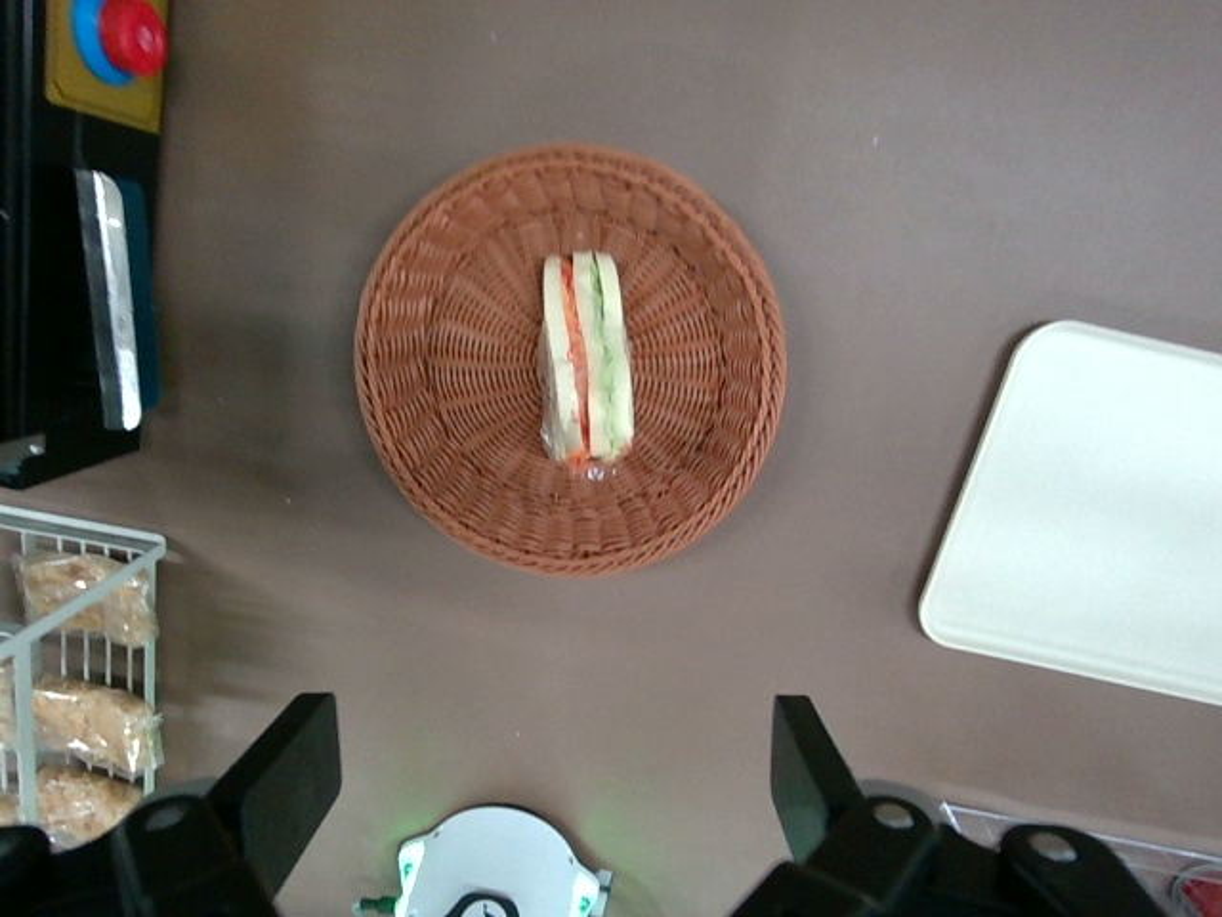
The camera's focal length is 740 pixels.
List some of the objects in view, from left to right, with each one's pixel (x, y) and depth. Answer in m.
1. white wire rack: [29, 530]; 0.595 m
2. packaged bread: [46, 581]; 0.586 m
3. packaged bread: [77, 807]; 0.635 m
4. black machine: [81, 85]; 0.428 m
5. packaged bread: [96, 725]; 0.620 m
6. brown wicker basket: [449, 321]; 0.543 m
7. wrapped sandwich: [585, 358]; 0.459 m
8. white tray: [1083, 537]; 0.573 m

